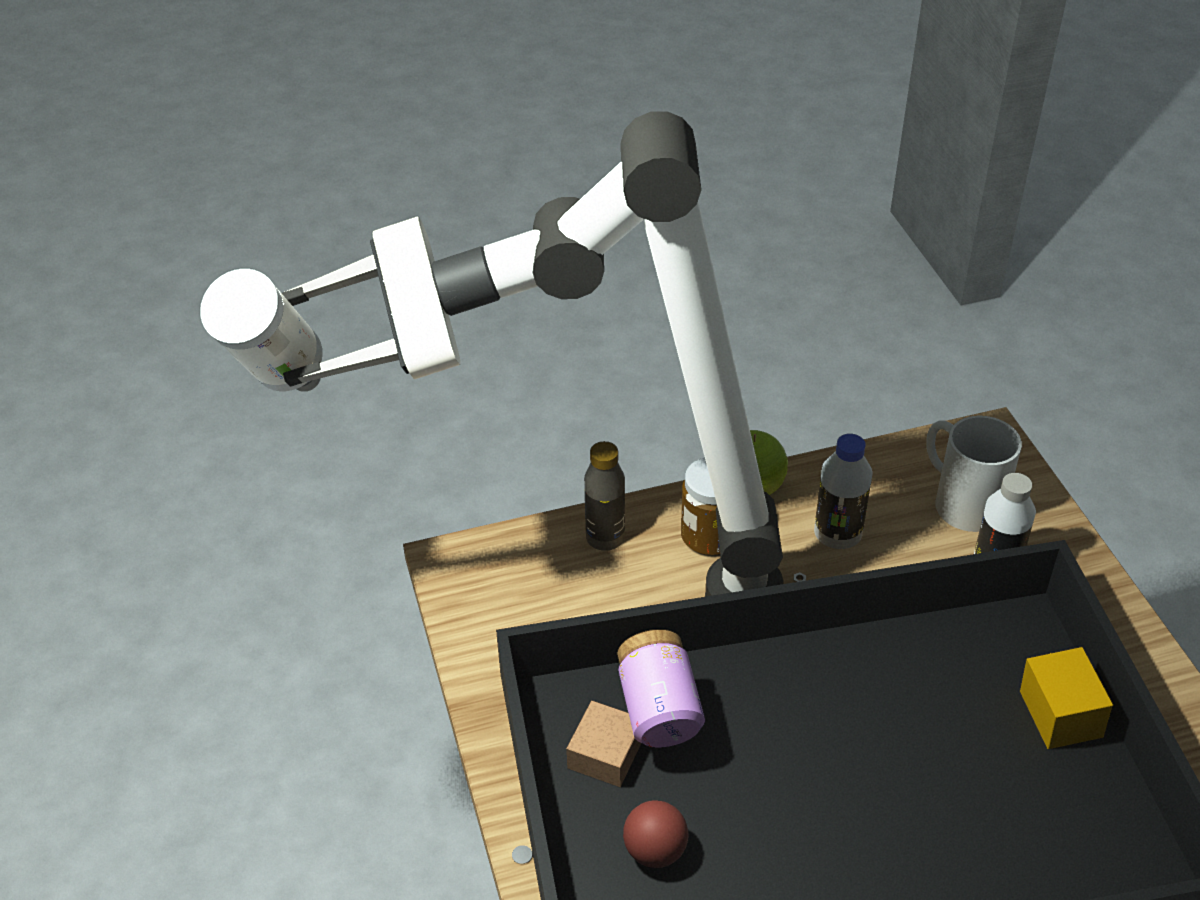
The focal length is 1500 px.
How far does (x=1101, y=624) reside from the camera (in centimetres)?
148.9

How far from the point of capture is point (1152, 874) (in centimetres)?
137.3

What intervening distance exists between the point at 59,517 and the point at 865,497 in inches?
64.92

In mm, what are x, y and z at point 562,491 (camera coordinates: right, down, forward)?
(-68, 75, 2718)

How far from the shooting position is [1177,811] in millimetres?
1386

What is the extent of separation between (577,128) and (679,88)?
303 mm

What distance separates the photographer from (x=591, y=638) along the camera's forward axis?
1.516 m

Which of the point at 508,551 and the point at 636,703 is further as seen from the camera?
the point at 508,551

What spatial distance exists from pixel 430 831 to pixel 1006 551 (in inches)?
41.43

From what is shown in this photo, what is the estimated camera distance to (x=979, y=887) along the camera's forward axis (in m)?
1.366

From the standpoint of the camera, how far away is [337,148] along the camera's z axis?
3.520 m

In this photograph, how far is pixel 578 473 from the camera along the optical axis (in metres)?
2.750

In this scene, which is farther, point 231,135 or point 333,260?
point 231,135

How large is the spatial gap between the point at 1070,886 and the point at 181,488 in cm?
184.4

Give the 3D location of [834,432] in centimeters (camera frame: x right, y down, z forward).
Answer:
(44.0, -3.3, 281.8)

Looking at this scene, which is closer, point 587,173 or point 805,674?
point 805,674

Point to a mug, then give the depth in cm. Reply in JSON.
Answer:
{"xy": [967, 475], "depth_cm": 162.6}

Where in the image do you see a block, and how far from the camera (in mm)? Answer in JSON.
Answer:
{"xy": [1065, 698], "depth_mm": 1446}

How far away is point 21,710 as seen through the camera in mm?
2389
